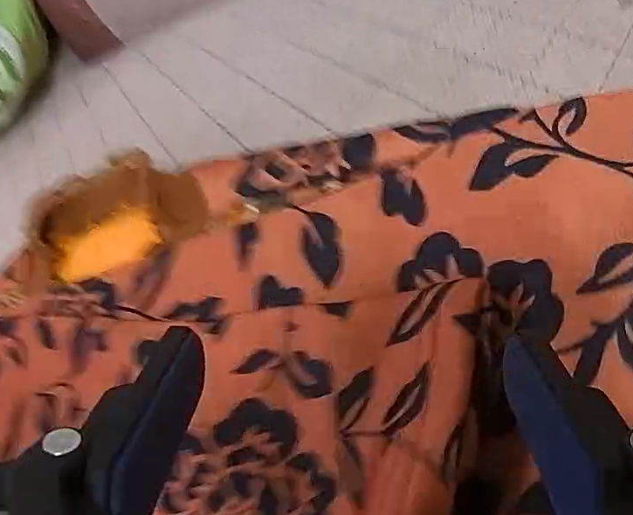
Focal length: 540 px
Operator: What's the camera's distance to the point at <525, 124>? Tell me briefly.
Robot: I'd say 17 cm.
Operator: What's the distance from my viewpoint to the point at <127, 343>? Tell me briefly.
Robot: Its depth is about 23 cm.
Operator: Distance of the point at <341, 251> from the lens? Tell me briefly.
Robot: The depth is 20 cm.
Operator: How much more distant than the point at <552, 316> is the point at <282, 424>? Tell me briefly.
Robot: Around 3 cm, I think.
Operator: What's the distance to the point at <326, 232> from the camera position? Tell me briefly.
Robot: 21 cm or so.
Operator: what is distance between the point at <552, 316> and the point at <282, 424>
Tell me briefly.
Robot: 9 cm
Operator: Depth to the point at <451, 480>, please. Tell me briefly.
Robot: 13 cm from the camera.
